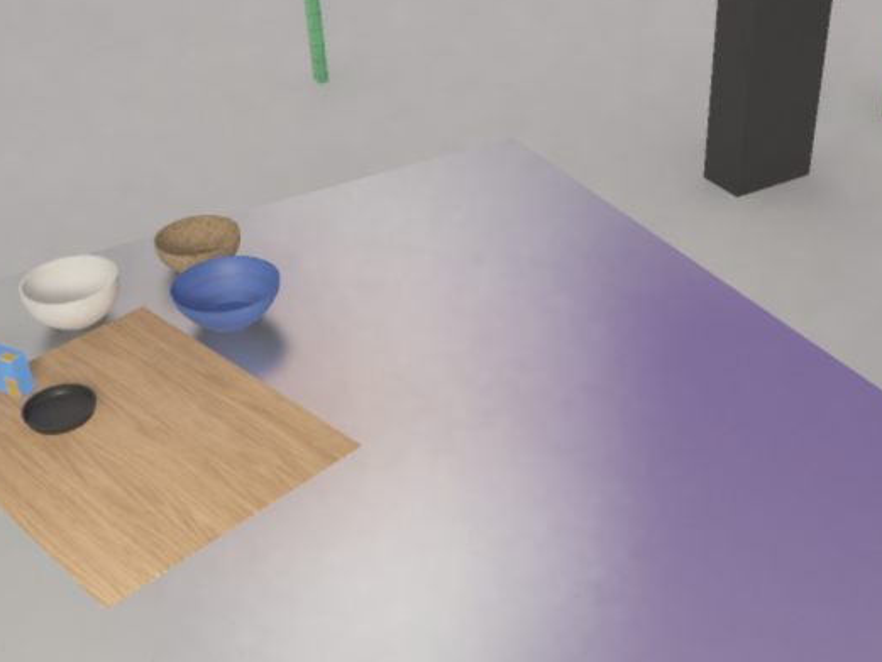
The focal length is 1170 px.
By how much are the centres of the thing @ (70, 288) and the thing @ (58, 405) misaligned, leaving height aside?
14.7 cm
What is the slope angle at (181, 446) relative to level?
0 deg
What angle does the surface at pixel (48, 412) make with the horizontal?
0 deg
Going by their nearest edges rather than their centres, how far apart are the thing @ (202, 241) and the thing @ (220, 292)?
2.2 cm
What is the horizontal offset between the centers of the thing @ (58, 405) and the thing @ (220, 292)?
18.1 cm
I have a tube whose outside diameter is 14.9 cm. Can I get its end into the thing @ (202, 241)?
no
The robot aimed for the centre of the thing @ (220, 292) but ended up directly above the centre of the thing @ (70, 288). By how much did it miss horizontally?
14.4 cm
